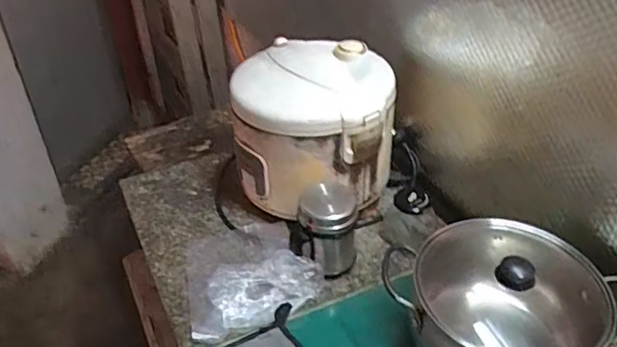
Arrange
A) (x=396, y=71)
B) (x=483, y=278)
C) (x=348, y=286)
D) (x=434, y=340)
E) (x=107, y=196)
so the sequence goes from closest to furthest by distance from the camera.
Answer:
1. (x=434, y=340)
2. (x=483, y=278)
3. (x=348, y=286)
4. (x=396, y=71)
5. (x=107, y=196)

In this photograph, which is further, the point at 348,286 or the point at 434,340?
the point at 348,286

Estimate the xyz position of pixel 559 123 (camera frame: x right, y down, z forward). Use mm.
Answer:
(345, -69, 765)

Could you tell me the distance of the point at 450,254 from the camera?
2.459 ft

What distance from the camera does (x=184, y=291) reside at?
851 millimetres

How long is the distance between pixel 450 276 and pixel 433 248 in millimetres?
56

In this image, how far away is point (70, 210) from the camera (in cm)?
214.8

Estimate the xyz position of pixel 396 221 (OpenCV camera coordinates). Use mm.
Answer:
(144, 80, 914)

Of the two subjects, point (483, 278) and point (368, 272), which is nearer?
point (483, 278)

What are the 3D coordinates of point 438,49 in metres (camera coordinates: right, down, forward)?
(0.214, -0.204, 0.913)

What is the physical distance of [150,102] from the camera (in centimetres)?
260.7

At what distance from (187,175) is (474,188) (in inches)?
21.05

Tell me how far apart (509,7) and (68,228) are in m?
1.94

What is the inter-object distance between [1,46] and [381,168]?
4.769 feet

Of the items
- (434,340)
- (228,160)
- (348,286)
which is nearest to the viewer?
(434,340)

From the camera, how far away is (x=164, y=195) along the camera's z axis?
1.05 meters

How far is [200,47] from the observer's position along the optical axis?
2019 millimetres

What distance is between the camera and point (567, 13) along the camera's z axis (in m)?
0.66

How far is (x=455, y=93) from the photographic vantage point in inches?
35.48

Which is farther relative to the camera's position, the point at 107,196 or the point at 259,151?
the point at 107,196

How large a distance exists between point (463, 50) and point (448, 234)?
295 mm

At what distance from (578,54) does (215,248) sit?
1.971 ft

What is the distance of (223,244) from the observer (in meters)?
0.92
